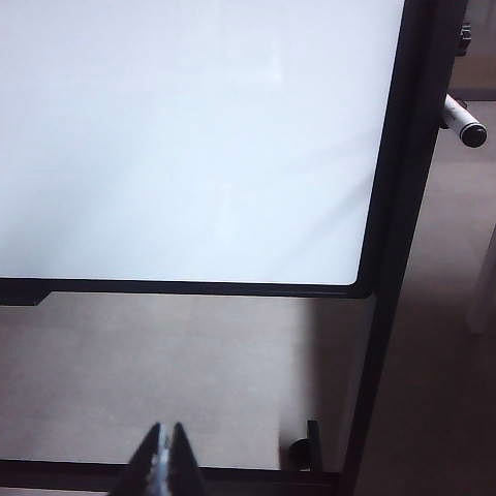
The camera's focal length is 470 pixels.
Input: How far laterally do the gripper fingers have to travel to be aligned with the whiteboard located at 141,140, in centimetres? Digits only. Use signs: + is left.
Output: +5.7
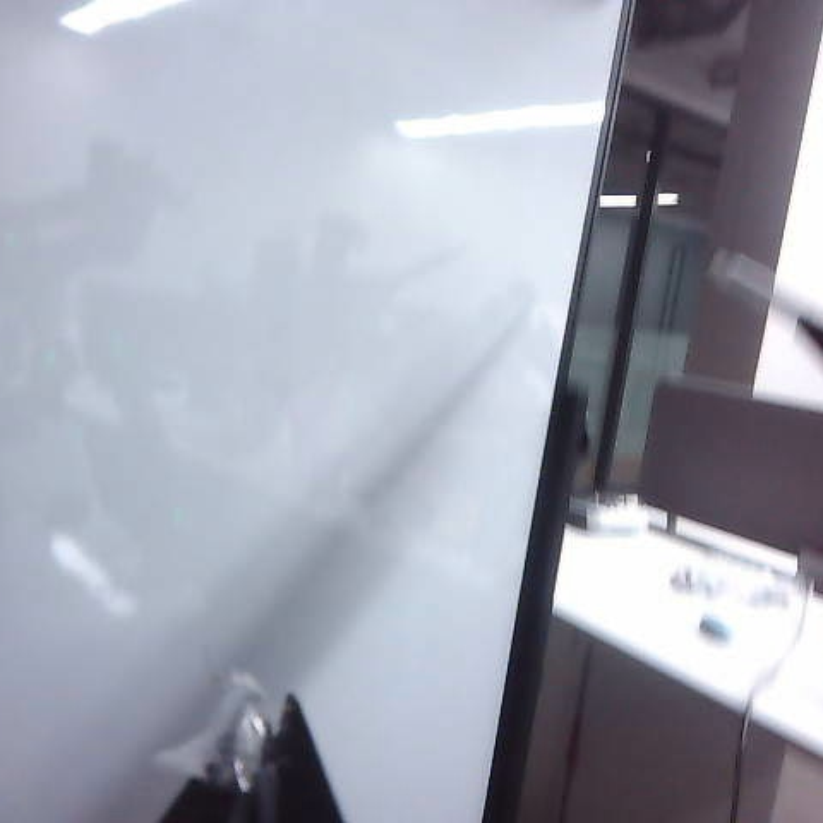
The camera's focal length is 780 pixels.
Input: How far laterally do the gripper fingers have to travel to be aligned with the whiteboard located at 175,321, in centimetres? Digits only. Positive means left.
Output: +9.4
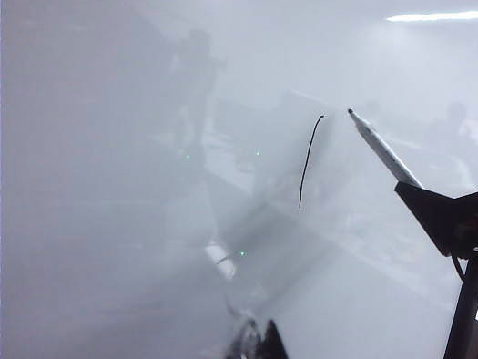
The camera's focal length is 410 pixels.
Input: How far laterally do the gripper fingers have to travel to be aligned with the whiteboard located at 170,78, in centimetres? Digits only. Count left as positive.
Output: +9.7
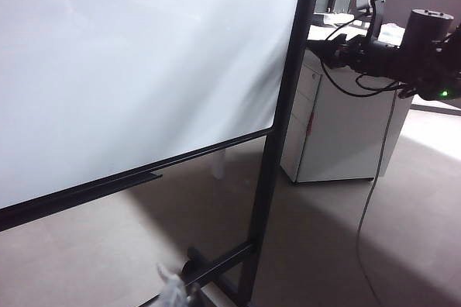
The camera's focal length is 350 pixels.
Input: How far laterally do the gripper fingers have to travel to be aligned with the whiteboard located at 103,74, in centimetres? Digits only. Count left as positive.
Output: +14.0
